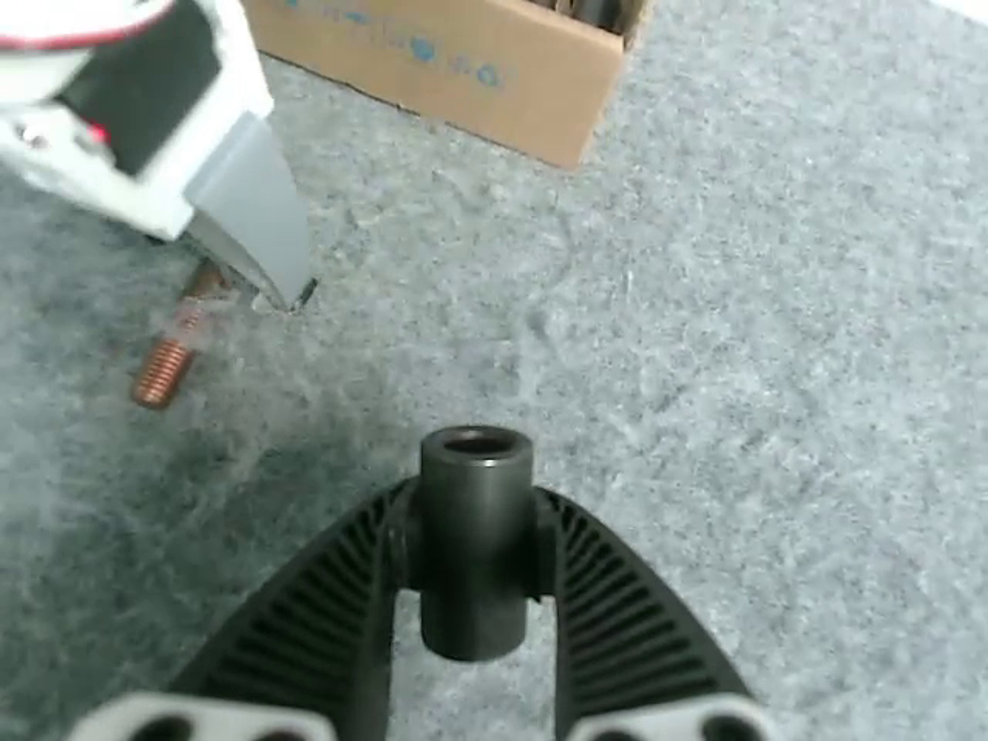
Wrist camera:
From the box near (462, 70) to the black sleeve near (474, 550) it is 17.0 cm.
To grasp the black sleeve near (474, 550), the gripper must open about 1.9 cm.
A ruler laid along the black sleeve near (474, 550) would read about 3.9 cm.
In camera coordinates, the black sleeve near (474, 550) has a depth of 10.8 cm.
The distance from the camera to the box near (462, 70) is 22.4 cm.
